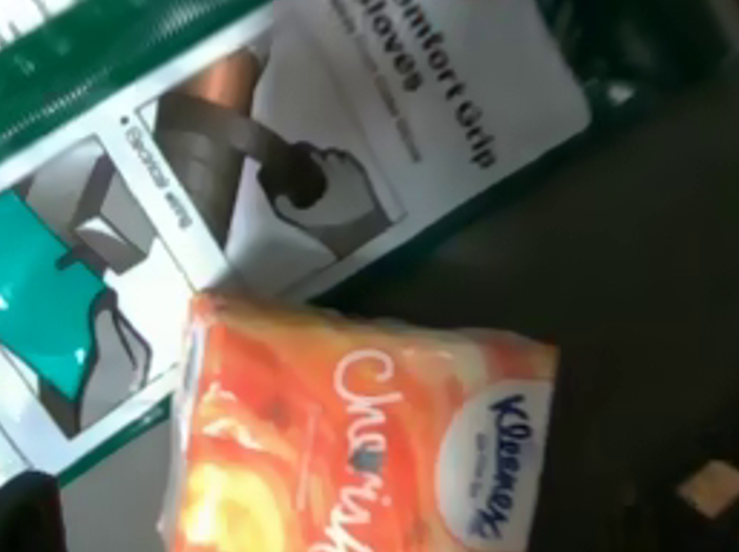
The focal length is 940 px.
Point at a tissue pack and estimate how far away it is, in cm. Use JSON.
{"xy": [349, 432], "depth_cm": 17.8}
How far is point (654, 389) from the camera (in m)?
0.22
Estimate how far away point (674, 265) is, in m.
0.22
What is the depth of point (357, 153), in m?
0.20
